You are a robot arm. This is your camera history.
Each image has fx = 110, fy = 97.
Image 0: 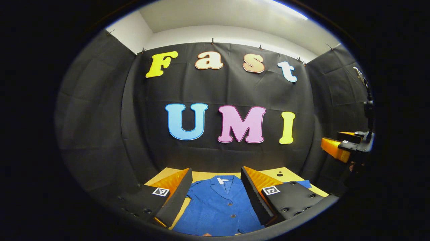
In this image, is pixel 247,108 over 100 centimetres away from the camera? no
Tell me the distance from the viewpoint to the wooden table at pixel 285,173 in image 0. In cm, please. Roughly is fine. 68 centimetres
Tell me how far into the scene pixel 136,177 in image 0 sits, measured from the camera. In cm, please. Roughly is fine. 75 centimetres
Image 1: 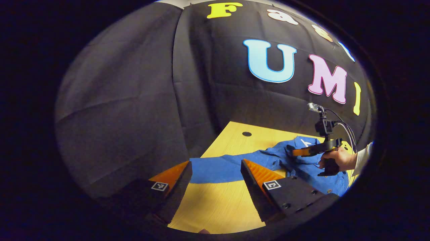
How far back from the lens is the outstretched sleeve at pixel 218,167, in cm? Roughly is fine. 35 centimetres
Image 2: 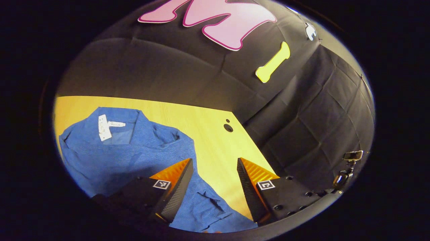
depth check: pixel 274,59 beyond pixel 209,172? yes
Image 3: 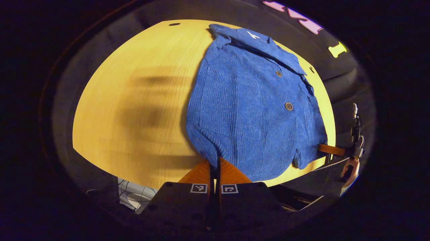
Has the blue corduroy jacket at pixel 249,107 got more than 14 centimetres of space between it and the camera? yes
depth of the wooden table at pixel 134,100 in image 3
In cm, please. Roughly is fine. 15 centimetres
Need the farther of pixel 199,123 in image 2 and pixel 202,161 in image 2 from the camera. pixel 199,123 in image 2
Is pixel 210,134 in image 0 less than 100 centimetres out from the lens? yes
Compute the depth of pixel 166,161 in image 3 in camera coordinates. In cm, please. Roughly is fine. 15 centimetres
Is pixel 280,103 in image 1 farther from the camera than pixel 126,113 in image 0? no
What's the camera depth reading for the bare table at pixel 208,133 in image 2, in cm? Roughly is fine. 41 centimetres
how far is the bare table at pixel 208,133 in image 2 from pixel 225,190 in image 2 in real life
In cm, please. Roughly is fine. 24 centimetres
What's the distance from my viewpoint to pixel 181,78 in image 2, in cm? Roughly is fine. 32 centimetres
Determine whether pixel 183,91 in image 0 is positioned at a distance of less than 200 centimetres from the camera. yes
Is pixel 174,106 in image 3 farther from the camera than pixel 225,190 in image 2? no
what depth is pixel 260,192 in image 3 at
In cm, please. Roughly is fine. 6 centimetres
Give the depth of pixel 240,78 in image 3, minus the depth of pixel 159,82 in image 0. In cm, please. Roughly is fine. -60 centimetres
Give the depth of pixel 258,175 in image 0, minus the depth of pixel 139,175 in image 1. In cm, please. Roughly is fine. -35 centimetres
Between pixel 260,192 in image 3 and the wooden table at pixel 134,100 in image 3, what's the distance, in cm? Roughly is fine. 23 centimetres
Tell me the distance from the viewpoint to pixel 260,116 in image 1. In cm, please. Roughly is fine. 67 centimetres
